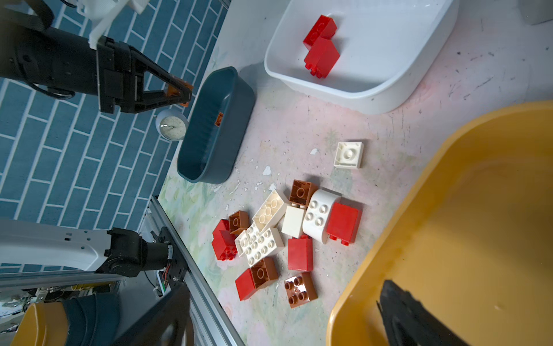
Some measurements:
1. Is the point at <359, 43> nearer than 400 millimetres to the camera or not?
yep
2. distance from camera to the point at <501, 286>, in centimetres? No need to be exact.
Its depth is about 15 centimetres.
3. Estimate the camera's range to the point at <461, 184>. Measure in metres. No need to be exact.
0.18 metres, roughly.
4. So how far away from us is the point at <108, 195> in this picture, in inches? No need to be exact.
About 25 inches.
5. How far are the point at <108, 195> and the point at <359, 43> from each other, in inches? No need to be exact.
They're about 32 inches apart.
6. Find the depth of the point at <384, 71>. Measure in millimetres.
Estimated at 258 millimetres.
